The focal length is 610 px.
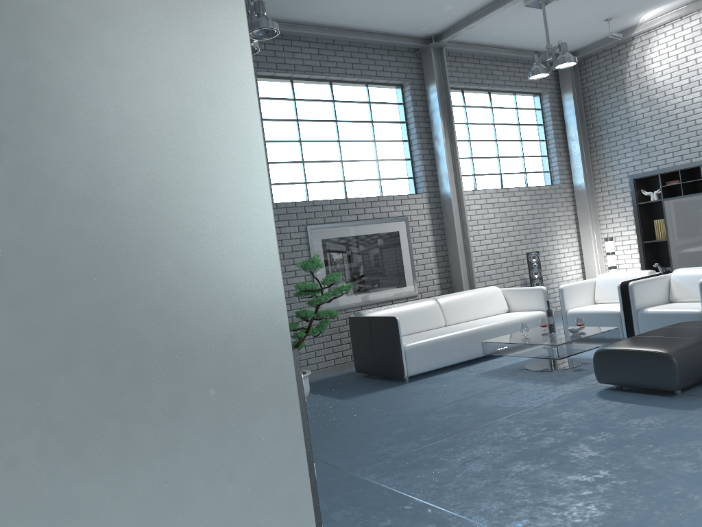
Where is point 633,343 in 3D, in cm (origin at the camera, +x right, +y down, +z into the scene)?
(213, 60, 458)

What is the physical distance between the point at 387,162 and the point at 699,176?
4137 mm

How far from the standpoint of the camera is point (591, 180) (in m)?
9.50

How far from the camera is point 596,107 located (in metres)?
9.42

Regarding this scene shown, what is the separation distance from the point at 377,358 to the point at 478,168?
153 inches

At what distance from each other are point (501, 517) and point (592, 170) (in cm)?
797

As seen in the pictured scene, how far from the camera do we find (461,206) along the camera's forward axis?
8.00 m

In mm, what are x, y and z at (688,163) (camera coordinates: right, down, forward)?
(4318, -1276, 7775)

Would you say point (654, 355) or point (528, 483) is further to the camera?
point (654, 355)

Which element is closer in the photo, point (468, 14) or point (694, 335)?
point (694, 335)

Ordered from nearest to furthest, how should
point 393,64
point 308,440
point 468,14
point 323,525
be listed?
point 308,440
point 323,525
point 468,14
point 393,64

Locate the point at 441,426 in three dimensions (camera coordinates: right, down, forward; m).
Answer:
(0.64, 1.15, 4.30)

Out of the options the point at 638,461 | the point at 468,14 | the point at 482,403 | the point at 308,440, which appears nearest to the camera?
the point at 308,440

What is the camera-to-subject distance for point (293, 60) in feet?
23.1

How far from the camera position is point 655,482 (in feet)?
9.50

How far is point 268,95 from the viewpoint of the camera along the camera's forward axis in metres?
7.07

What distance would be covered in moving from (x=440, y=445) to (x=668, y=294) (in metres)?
3.87

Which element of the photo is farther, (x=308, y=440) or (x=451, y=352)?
(x=451, y=352)

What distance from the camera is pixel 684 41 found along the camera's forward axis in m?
8.22

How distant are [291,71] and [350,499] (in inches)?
205

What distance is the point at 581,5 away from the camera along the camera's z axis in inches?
295

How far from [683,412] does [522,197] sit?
549 cm

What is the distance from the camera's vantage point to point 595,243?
955 centimetres
